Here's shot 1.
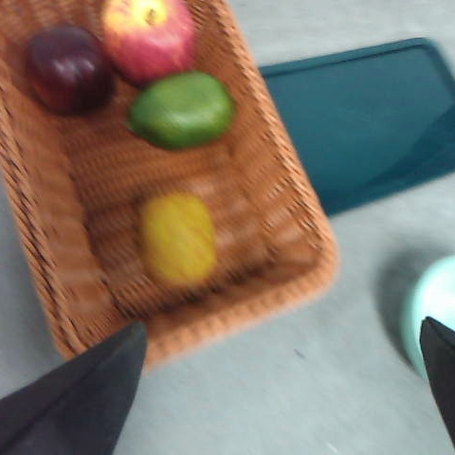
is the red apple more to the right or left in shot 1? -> left
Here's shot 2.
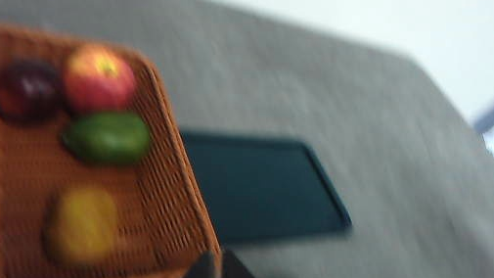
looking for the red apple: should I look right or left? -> left
